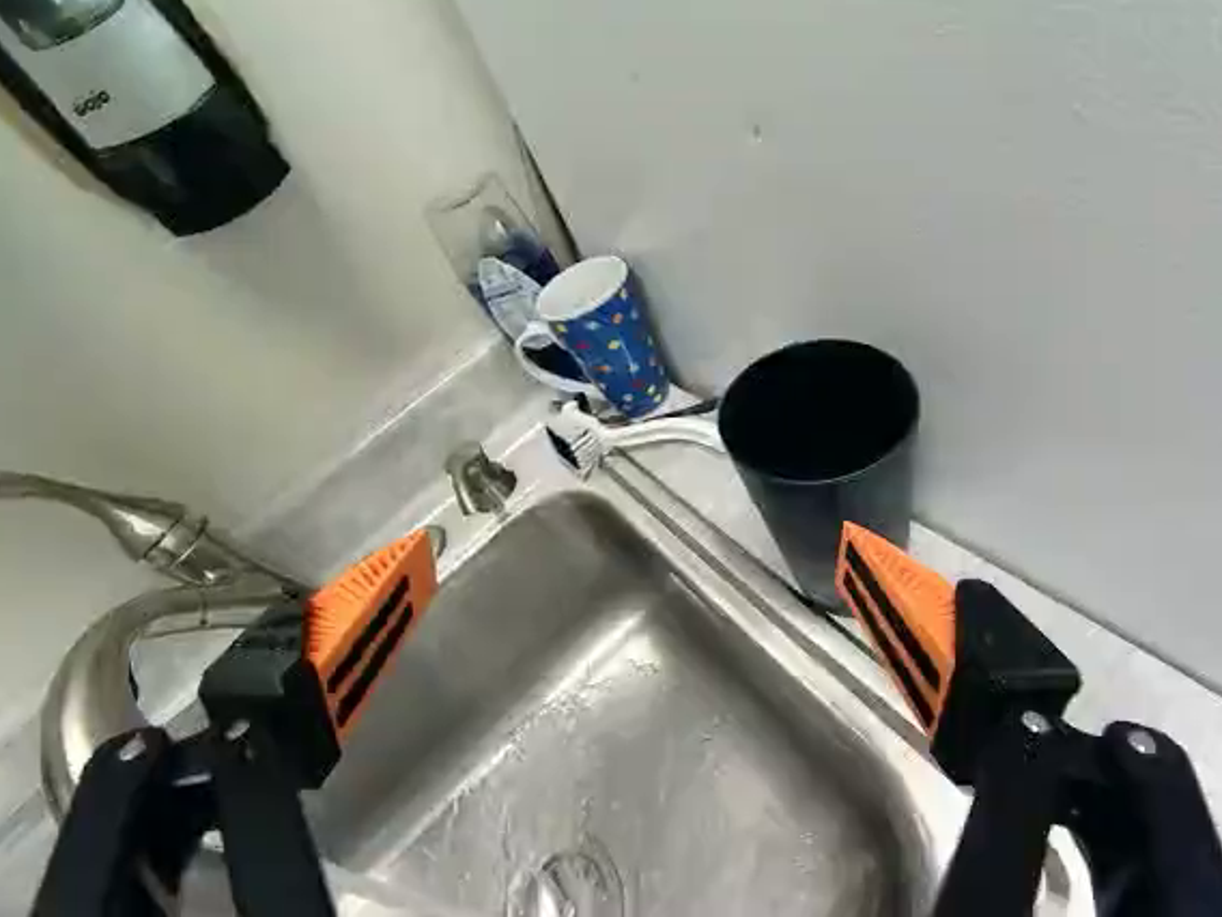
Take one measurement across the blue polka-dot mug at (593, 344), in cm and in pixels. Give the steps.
True size ≈ 12.9 cm
Opposite edges: (526, 369), (649, 324)
Apparent size = √((649 − 526)² + (369 − 324)²) = 131 px
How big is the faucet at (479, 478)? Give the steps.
True size ≈ 6.5 cm
Opposite edges: (449, 477), (514, 481)
Apparent size = √((514 − 449)² + (481 − 477)²) = 65 px
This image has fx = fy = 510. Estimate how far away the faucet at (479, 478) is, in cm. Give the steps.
Depth = focal length × true size ÷ apparent size = 510 × 6.5 ÷ 65 = 51.0 cm
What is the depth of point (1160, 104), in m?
0.132
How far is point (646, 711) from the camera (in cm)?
53.0
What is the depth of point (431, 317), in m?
0.537
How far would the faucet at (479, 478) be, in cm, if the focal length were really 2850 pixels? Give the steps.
Depth = focal length × true size ÷ apparent size = 2850 × 6.5 ÷ 65 = 285.0 cm
